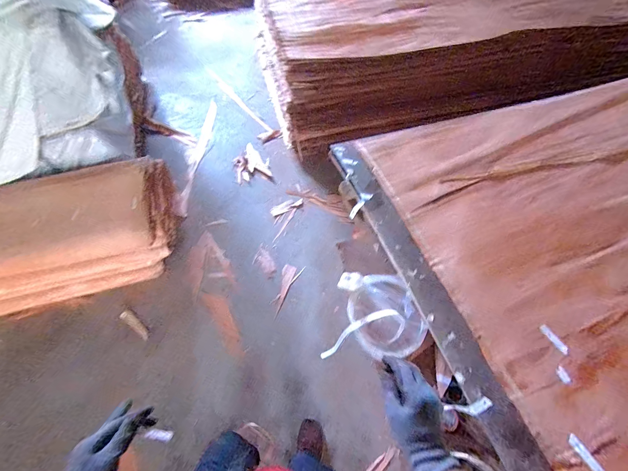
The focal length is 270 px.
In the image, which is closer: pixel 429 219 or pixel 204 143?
pixel 429 219

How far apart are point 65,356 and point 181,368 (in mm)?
560

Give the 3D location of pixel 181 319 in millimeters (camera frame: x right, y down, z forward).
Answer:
(-650, 411, 1332)

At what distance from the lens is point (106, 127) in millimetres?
1403

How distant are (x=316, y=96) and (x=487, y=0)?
54.95 inches

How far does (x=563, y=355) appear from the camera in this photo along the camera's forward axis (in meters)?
0.48

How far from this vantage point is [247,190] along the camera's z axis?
1743mm

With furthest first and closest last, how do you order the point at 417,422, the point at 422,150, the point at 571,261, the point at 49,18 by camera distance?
the point at 49,18, the point at 422,150, the point at 571,261, the point at 417,422

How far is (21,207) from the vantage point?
1180 mm

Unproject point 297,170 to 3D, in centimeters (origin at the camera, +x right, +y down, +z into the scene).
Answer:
(-10.6, -42.1, 175.9)

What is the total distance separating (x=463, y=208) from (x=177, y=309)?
132.7cm

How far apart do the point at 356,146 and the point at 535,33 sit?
1.45 metres

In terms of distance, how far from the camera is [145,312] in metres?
1.34

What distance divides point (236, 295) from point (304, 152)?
965 millimetres

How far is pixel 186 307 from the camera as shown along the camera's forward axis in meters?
1.36

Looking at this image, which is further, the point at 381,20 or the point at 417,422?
the point at 381,20

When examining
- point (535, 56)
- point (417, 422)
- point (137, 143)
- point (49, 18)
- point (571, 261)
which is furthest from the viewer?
point (137, 143)

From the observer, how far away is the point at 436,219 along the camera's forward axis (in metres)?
0.62

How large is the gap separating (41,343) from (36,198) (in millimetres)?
675

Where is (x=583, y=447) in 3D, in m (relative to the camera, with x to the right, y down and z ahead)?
(0.417, 0.327, 0.421)

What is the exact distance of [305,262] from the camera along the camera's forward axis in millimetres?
1459

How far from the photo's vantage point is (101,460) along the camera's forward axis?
35.5 centimetres

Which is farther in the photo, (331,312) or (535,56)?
(535,56)
